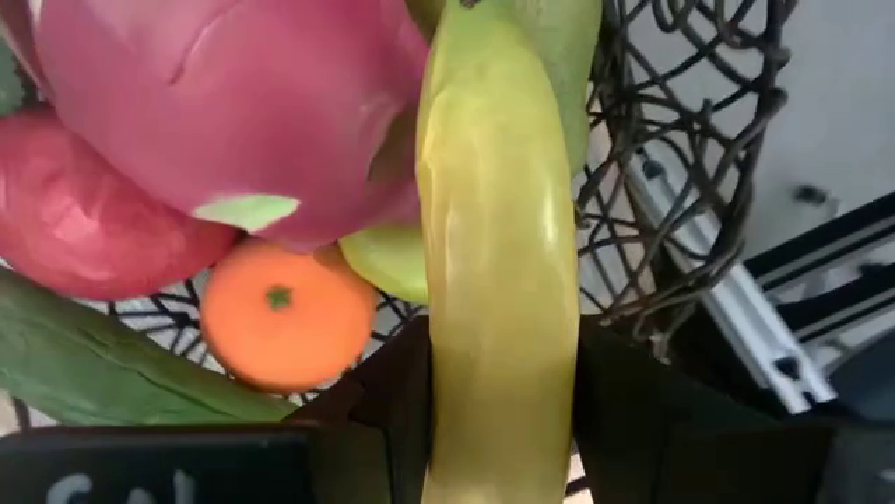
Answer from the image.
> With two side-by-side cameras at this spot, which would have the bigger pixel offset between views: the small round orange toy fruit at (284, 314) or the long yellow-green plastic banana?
The long yellow-green plastic banana
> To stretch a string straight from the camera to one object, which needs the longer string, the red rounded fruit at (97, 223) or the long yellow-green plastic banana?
The red rounded fruit
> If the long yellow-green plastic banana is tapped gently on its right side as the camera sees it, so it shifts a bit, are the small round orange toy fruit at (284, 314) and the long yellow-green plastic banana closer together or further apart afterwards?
Closer together
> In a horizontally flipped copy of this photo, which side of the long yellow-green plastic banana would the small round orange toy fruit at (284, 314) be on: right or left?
Right
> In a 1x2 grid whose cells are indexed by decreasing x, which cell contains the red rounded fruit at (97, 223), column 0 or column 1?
Column 1
